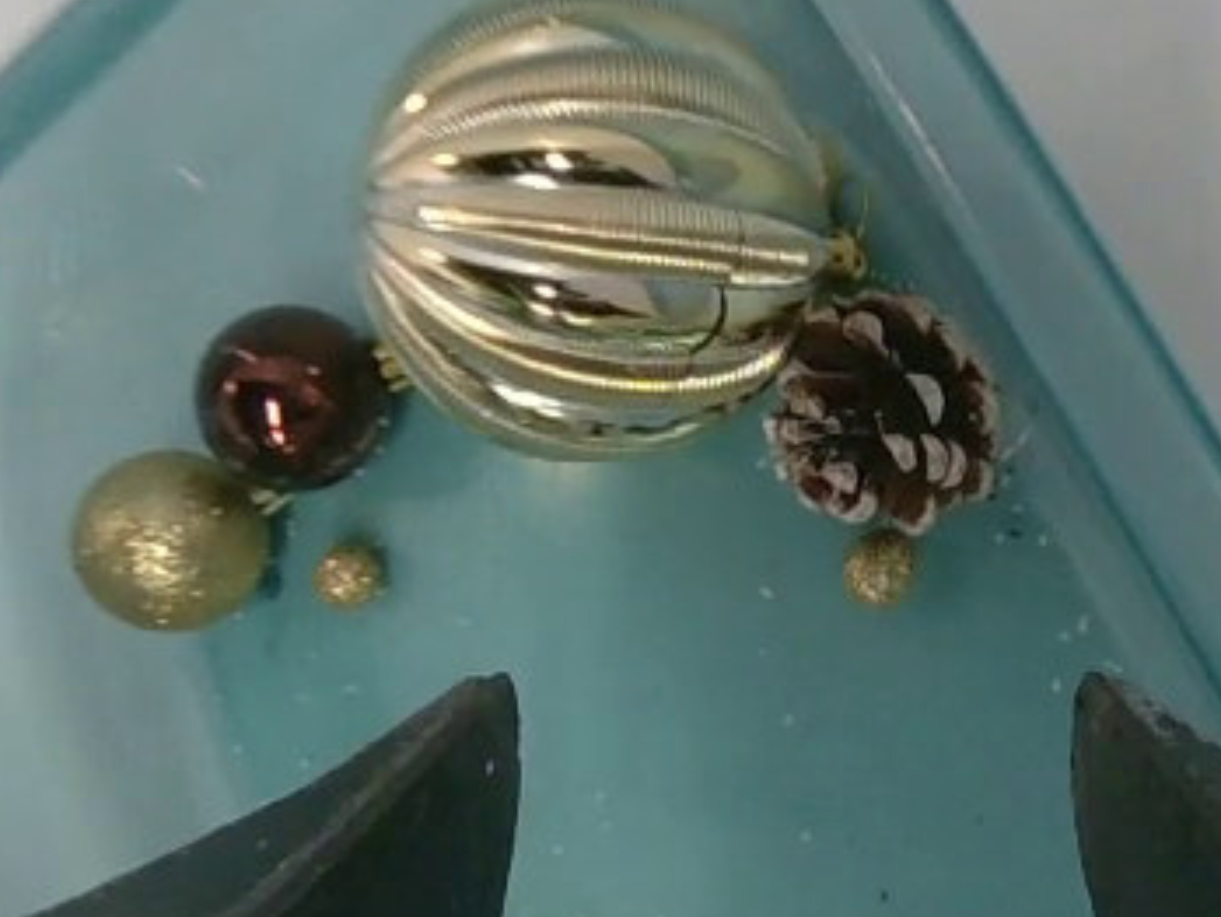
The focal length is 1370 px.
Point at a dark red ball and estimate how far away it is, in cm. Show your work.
Position in the image: (292, 397)
Edges: (197, 397), (390, 397)
Size in the image = 390 - 197 = 193 px
Actual size: about 3.7 cm
Distance from the camera = focal length * actual size / size in the image = 1370 * 3.7 / 193 = 26.3 cm
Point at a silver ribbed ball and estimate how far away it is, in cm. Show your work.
Position in the image: (603, 246)
Edges: (396, 92), (783, 357)
Size in the image = sqrt((783 - 396)^2 + (357 - 92)^2) = 469 px
Actual size: about 6.9 cm
Distance from the camera = focal length * actual size / size in the image = 1370 * 6.9 / 469 = 20.2 cm
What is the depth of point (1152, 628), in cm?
22.6
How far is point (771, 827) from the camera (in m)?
0.253
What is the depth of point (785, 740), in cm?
25.3
